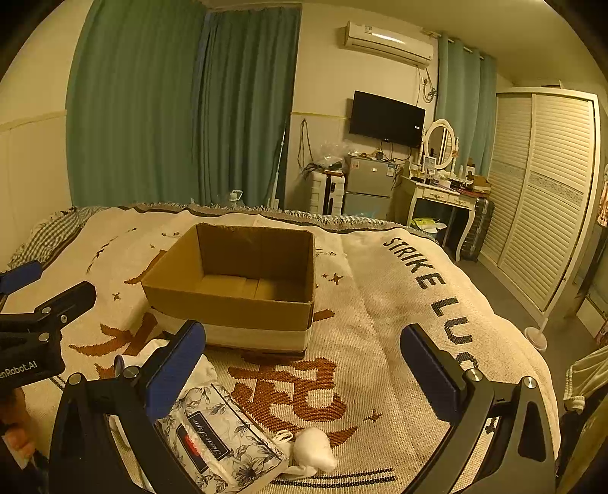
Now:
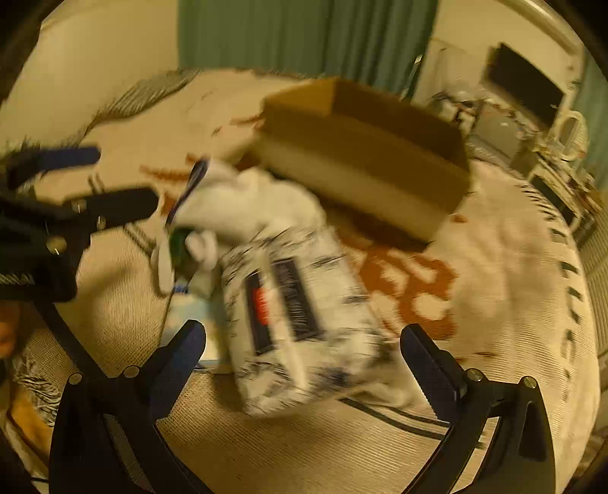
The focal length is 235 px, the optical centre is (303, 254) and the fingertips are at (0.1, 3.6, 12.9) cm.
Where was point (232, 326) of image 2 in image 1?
[181, 460]
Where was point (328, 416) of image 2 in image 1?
out of view
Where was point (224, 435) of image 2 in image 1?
out of view
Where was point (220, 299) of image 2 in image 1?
[168, 445]
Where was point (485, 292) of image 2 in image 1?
[363, 367]
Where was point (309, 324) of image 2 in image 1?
[220, 449]
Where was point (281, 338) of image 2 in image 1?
[209, 460]
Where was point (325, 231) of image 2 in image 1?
[211, 389]
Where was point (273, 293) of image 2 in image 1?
[195, 436]
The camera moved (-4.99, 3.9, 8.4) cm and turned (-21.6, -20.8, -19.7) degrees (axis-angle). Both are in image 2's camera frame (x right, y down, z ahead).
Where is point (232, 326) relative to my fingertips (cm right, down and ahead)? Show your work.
Same point in image 1: (181, 460)
Lens distortion: too large to triangulate
Depth ~ 12.9 cm
Right of the camera ~ -4.2 cm
Down from the camera ~ 4.2 cm
From the fingertips = (right, down, depth) - fingertips = (-4.2, 4.2, 12.9) - (0.1, 3.6, 12.9) = (-4.3, 0.6, 0.0) cm
Between the fingers? maybe
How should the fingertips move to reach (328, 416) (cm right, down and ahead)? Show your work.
Same point in image 1: out of view, so can't triangulate
Depth ~ 12.9 cm
Right of the camera ~ 1.6 cm
Down from the camera ~ 10.8 cm
From the fingertips = (right, down, depth) - fingertips = (1.6, 10.8, 12.9) - (0.1, 3.6, 12.9) = (1.5, 7.2, 0.0) cm
Between the fingers? no
